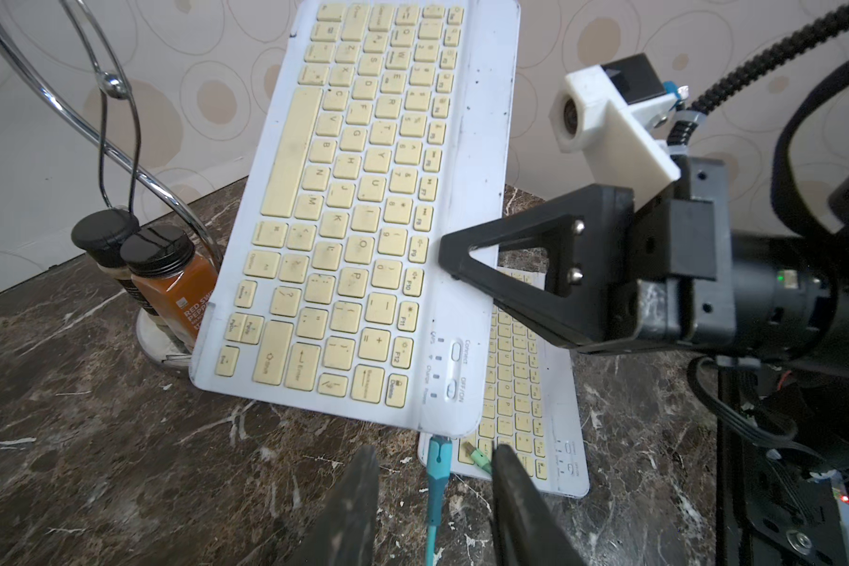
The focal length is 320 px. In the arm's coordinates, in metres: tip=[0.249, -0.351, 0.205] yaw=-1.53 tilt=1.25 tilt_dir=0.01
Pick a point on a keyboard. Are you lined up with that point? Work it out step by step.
Keyboard: at (340, 327)
Where the gripper would land if lowered straight down: (411, 554)
Offset right in the picture ~ -0.043 m
Offset up in the picture ~ 0.064 m
Picture right, in the arm's axes = (cos(yaw), sin(yaw)) = (cos(-1.53), sin(-1.53)) = (0.041, -0.999)
Picture up, in the arm's axes = (-sin(yaw), cos(yaw)) = (0.999, 0.041)
Move = offset right * picture right + offset up * picture up = -0.043 * (0.041, -0.999) + 0.064 * (0.999, 0.041) = (0.062, 0.046) m
Target = tip + move = (0.249, -0.351) + (0.062, 0.046) = (0.311, -0.305) m
Length of the move = sqrt(0.062**2 + 0.046**2) = 0.077 m
Lined up (within 0.02 m)? 0.077 >= 0.02, so no
